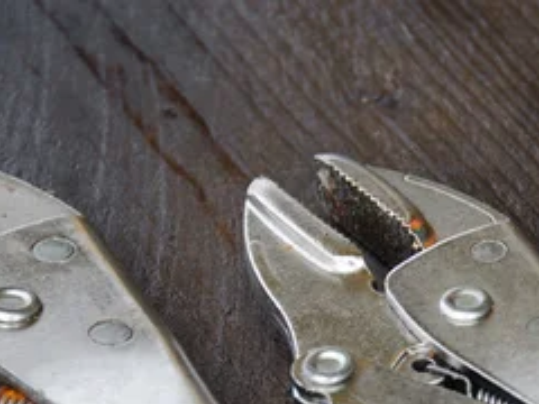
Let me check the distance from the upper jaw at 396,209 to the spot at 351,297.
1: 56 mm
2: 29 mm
2: 29 mm
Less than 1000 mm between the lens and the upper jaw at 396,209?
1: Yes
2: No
1: Yes
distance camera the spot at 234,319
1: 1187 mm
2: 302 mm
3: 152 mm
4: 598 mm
4: 598 mm
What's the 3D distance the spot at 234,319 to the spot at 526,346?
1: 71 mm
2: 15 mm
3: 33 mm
1: 71 mm
